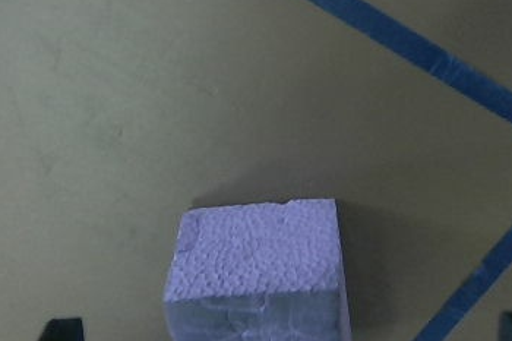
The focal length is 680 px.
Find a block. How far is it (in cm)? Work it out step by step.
Pixel: (253, 291)
Opposite edges: (170, 332), (346, 316)
Size in the image = √((346 - 170)² + (332 - 316)²) = 177 px
Physical size ≈ 5.5 cm
Distance = focal length · physical size / size in the image = 680 · 5.5 / 177 = 21.1 cm
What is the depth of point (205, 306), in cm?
20.9
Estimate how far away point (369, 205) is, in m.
0.258
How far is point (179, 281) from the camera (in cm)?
21.9
